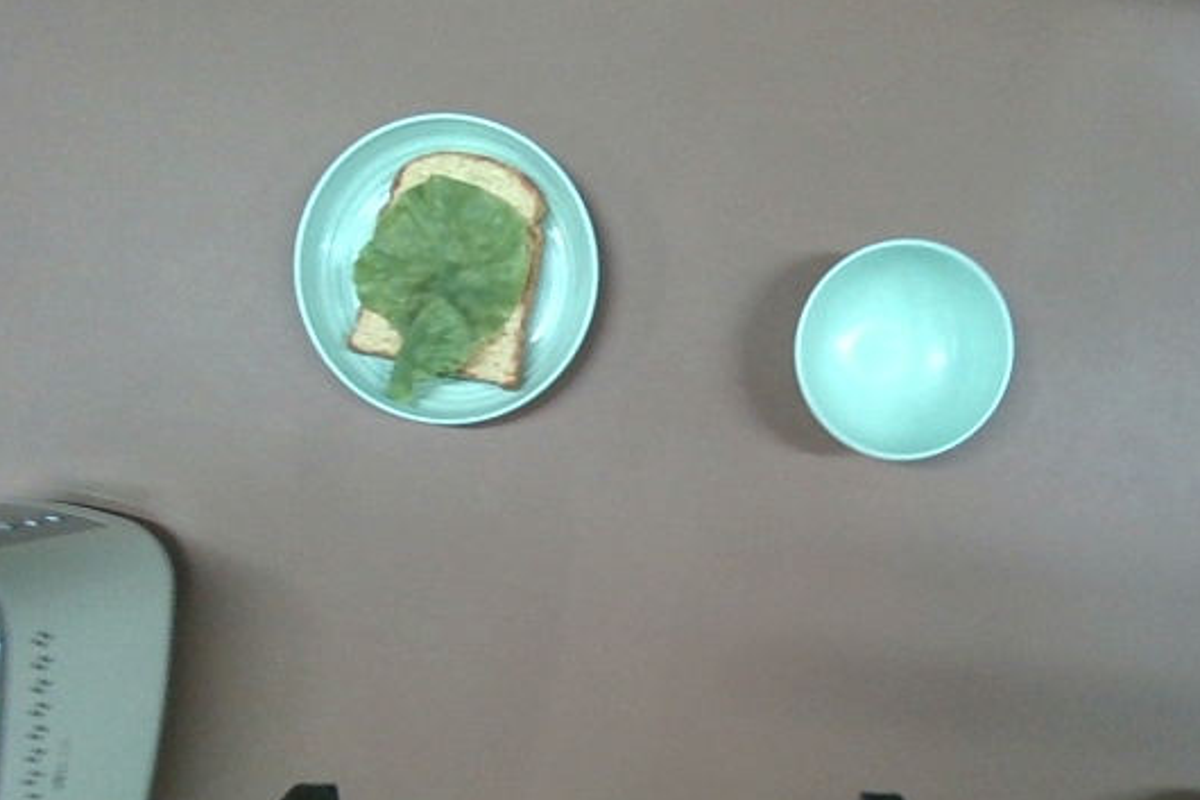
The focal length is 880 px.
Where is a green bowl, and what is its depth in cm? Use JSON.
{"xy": [906, 334], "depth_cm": 58.5}
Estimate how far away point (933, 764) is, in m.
0.62
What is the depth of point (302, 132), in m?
0.59
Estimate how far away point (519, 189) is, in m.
0.57
